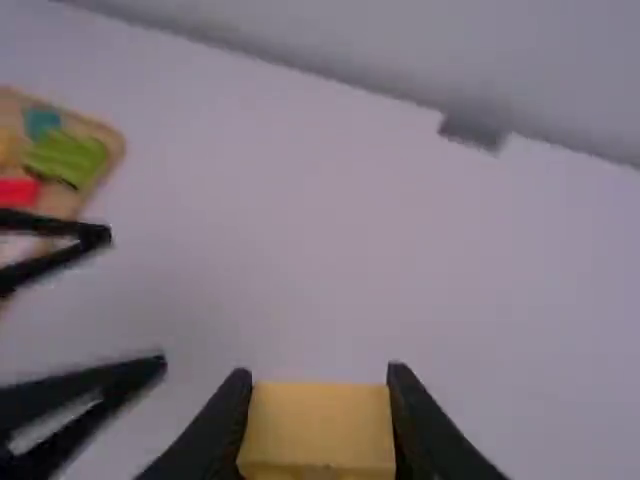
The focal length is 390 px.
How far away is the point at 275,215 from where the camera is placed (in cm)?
39.7

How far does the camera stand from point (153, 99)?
0.51 metres

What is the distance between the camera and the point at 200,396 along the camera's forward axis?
0.33 metres

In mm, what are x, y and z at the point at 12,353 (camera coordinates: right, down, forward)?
(-304, 107, 383)

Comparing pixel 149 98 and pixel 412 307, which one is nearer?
pixel 412 307

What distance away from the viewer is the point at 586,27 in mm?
296

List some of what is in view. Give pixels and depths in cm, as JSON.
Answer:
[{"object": "yellow block", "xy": [320, 424], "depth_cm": 8.0}]

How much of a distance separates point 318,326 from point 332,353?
0.086 ft

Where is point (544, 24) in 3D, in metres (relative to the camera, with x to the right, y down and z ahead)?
(0.178, -0.175, 0.309)

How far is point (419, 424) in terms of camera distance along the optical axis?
0.06 meters

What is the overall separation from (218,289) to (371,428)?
1.025 ft

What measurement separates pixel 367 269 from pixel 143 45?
478mm

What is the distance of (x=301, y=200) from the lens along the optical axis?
399mm

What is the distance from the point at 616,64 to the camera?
0.31 metres

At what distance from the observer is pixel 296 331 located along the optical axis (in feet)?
1.12

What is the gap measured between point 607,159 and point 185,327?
432 mm

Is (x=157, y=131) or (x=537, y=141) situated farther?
(x=157, y=131)
